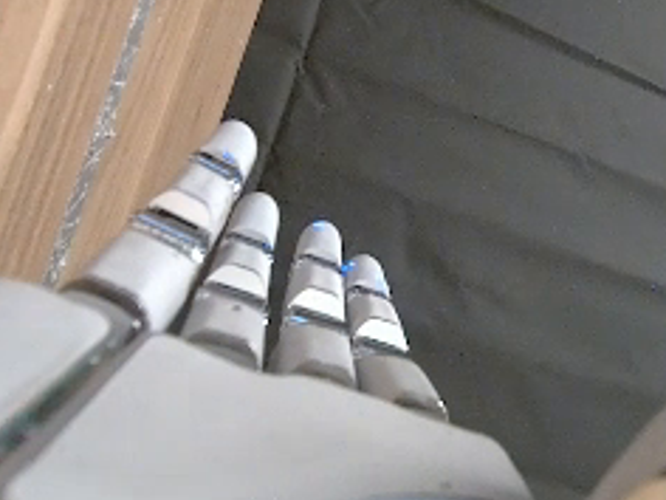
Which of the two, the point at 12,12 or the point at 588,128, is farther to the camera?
the point at 588,128

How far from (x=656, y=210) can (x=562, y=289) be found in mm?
119

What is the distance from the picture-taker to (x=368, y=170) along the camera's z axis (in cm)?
58.1

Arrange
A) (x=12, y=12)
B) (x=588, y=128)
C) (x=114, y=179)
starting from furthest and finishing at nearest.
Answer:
1. (x=588, y=128)
2. (x=114, y=179)
3. (x=12, y=12)

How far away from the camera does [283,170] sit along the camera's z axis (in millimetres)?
583

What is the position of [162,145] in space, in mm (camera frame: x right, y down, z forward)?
(-108, -64, 433)

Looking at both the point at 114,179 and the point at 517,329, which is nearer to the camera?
the point at 114,179

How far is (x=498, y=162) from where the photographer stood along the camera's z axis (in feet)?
1.903

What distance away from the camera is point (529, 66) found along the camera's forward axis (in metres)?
0.576

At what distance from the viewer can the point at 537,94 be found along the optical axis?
577 mm

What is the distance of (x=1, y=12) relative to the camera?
213 mm

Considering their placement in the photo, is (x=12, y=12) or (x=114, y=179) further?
(x=114, y=179)

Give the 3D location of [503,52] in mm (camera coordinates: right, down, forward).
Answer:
(164, -173, 576)

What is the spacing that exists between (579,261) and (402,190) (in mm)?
184

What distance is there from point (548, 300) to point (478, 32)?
0.245 meters

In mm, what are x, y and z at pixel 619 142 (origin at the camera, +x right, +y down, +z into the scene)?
(280, -97, 579)

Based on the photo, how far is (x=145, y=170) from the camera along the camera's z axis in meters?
0.413

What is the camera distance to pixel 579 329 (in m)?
0.585

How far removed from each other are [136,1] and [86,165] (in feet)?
0.248

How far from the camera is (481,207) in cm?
58.1

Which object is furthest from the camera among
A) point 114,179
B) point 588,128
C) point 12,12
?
point 588,128

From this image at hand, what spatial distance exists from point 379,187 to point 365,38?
12.8cm

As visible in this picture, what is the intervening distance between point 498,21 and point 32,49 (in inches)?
17.60
